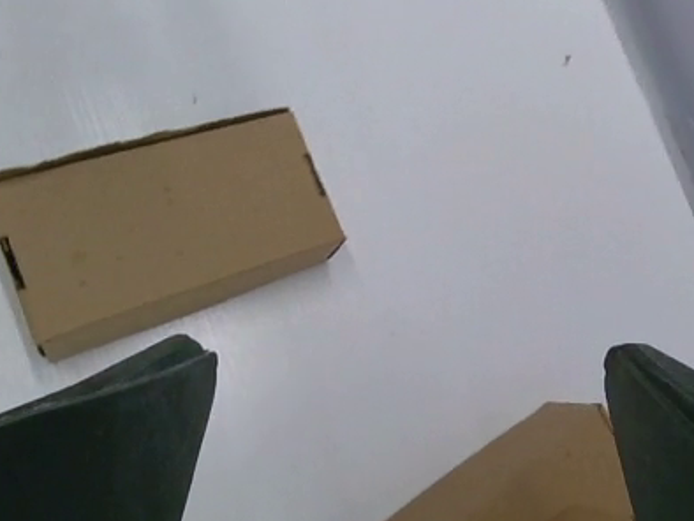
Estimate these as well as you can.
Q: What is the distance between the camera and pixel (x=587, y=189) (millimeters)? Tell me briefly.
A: Roughly 568 millimeters from the viewpoint.
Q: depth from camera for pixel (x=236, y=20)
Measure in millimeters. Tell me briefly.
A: It's about 510 millimeters away.
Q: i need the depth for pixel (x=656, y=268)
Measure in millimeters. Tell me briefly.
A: Its depth is about 570 millimeters.
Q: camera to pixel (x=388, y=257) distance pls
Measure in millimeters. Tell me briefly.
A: The depth is 499 millimeters.
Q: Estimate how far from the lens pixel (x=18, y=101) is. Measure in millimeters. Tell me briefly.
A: The camera is 451 millimeters from pixel (x=18, y=101).
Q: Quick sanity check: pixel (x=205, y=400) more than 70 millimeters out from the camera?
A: yes
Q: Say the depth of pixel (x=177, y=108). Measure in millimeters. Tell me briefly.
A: That's 480 millimeters.
